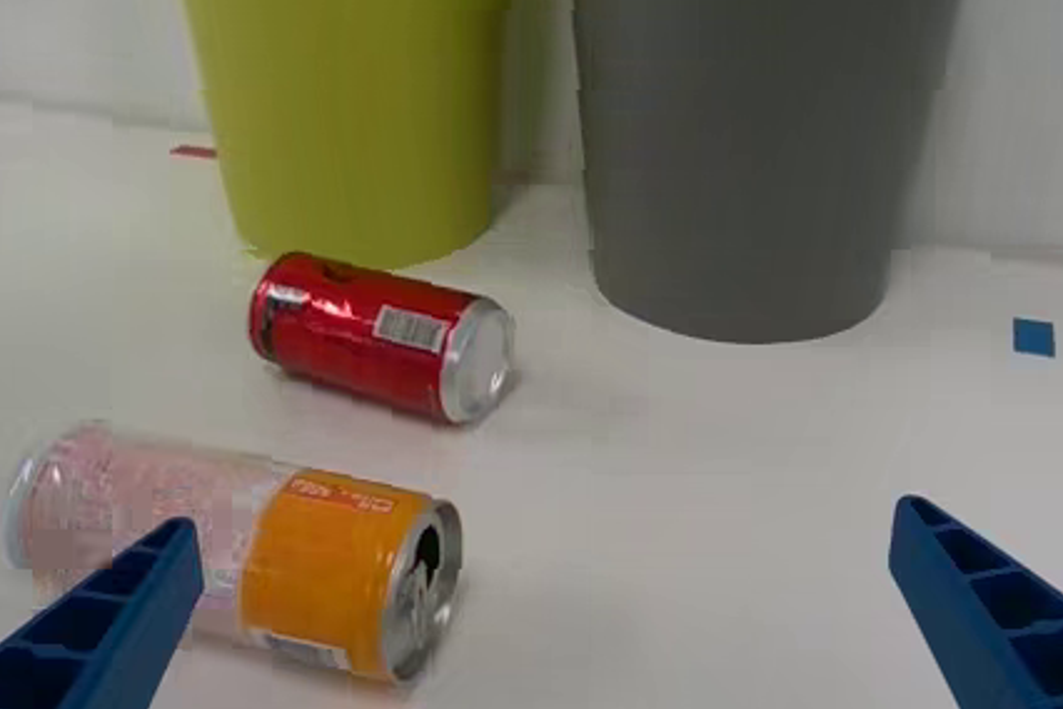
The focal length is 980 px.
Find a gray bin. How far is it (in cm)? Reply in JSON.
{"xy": [762, 76], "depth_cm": 41.1}
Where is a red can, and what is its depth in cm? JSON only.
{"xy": [437, 353], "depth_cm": 38.0}
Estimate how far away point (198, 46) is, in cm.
51.5
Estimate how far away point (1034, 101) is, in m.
0.540
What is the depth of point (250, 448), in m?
0.388
